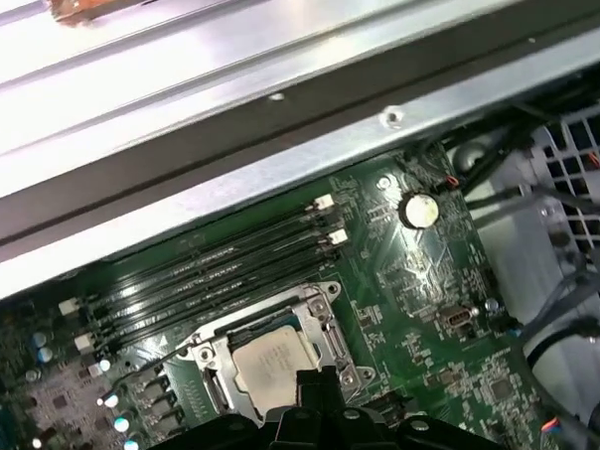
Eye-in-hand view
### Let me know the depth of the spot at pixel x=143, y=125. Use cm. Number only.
25.3

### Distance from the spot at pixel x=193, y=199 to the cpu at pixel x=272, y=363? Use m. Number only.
0.165

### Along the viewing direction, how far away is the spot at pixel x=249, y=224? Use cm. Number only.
22.8

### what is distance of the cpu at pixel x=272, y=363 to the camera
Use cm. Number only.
22.1

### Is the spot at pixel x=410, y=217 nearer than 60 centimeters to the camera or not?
Yep.

